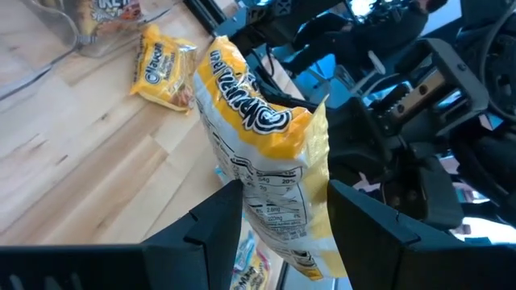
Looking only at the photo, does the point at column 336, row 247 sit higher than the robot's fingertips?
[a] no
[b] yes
[a]
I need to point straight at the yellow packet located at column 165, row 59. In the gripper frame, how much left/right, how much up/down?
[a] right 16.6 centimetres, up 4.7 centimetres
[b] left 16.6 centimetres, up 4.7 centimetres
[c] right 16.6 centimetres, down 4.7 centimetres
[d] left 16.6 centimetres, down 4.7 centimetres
[b]
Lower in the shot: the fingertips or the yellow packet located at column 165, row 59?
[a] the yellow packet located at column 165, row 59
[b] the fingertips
[b]
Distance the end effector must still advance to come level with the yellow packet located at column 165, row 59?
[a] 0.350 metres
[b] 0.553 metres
[a]
